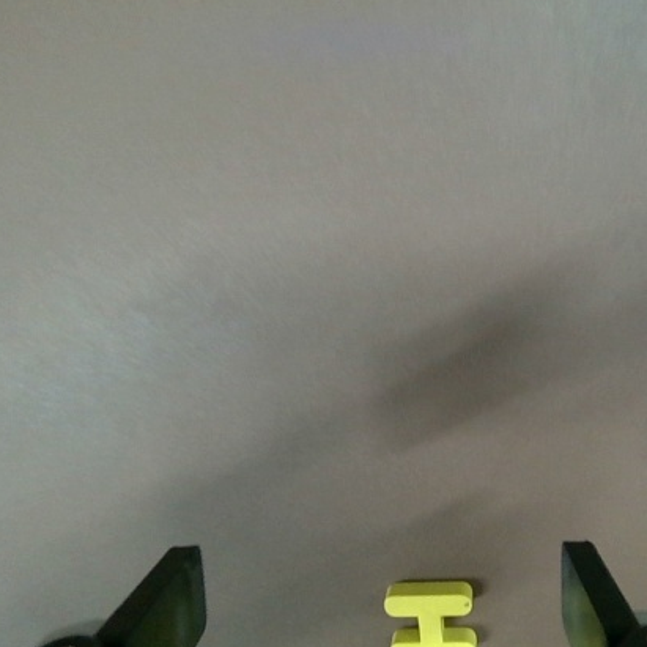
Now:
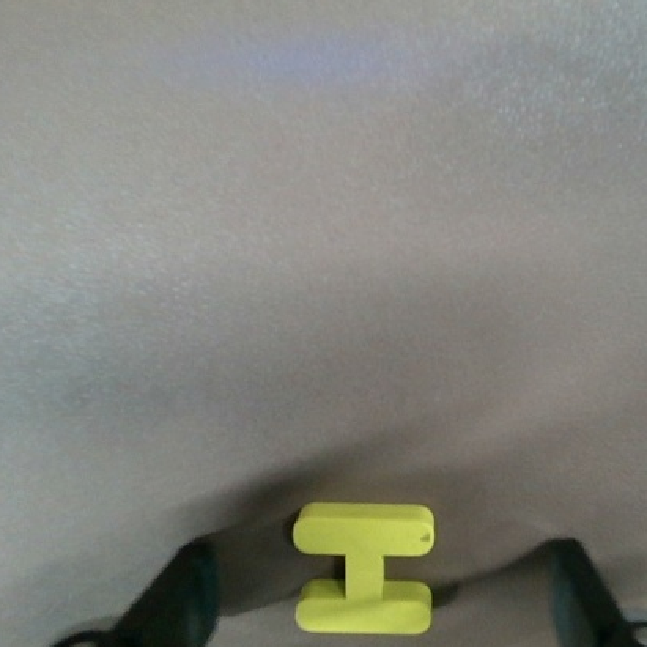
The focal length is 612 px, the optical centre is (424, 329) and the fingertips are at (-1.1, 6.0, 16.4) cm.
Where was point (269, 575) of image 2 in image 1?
[370, 625]
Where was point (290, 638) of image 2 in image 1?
out of view
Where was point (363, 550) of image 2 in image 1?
[428, 613]
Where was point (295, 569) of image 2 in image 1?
[387, 623]
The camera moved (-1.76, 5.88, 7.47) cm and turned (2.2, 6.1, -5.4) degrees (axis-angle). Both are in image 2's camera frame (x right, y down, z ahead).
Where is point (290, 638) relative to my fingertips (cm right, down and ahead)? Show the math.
In image 1: out of view, so can't triangulate
Depth ≈ 15.1 cm
Right of the camera = (x - centre x) * depth / focal length = (290 - 424) * 15.1 / 612 = -3.3 cm
Down from the camera = (y - centre y) * depth / focal length = (638 - 329) * 15.1 / 612 = 7.6 cm
From the fingertips = (right, down, depth) - fingertips = (-3.3, 7.6, 15.1) - (-1.1, 6.0, 16.4) = (-2.2, 1.6, -1.3) cm
Is that point where the fingertips would close? maybe
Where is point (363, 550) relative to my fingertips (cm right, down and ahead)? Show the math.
In image 1: (428, 613)
Lens distortion: small
Corrected for the turn = (428, 613) rotated by (-2.2, -6.1, 5.4) degrees = (334, 640)
Shift in y = 640 - 550 = 90 px
Pixels from centre = 640 - 329 = 311 px
Depth = (focal length * move down - pixels from centre * move ahead) / shift = (612 * 5.88 - 311 * 7.47) / 90 = (3598.56 - 2323.17) / 90 = 1275.39 / 90 = 14.2 cm
Right of the camera = (x - centre x) * depth / focal length = (363 - 424) * 14.2 / 612 = -1.4 cm
Down from the camera = (y - centre y) * depth / focal length = (550 - 329) * 14.2 / 612 = 5.1 cm
From the fingertips = (right, down, depth) - fingertips = (-1.4, 5.1, 14.2) - (-1.1, 6.0, 16.4) = (-0.3, -0.9, -2.2) cm
Is that point where the fingertips would close? maybe
